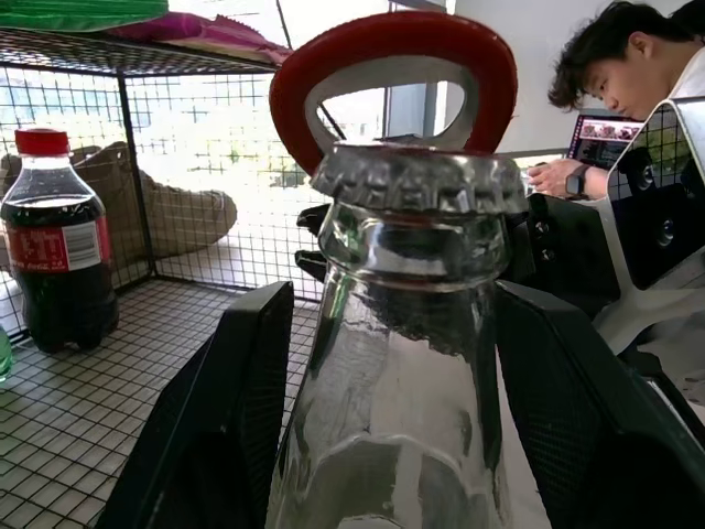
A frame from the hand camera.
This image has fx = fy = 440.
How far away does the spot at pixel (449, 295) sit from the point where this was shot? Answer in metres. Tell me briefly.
0.08 metres from the camera.

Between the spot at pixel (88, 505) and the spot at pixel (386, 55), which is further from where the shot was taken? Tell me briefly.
I think the spot at pixel (88, 505).

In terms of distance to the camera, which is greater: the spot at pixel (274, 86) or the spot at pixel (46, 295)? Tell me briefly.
The spot at pixel (46, 295) lies farther out.

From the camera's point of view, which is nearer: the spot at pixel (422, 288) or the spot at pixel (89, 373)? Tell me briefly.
Looks like the spot at pixel (422, 288).

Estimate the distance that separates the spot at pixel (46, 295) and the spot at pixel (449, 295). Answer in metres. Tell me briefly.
Around 0.31 metres.

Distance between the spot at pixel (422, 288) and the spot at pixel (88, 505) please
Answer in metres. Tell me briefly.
Looks like 0.21 metres.

